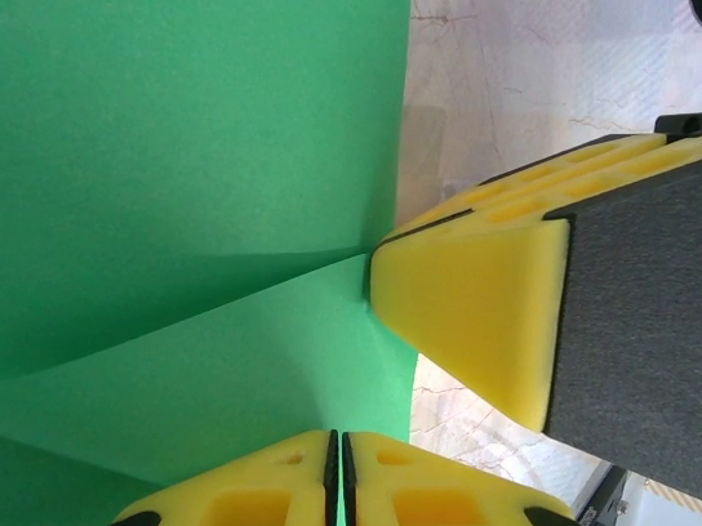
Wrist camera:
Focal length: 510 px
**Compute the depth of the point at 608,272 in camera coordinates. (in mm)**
about 74 mm

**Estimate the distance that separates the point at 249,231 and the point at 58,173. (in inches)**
about 1.2 in

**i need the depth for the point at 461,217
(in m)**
about 0.099 m

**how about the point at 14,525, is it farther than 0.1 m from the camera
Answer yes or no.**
no

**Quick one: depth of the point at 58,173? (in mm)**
about 60 mm

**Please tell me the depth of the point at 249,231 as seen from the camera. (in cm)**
about 8.5 cm

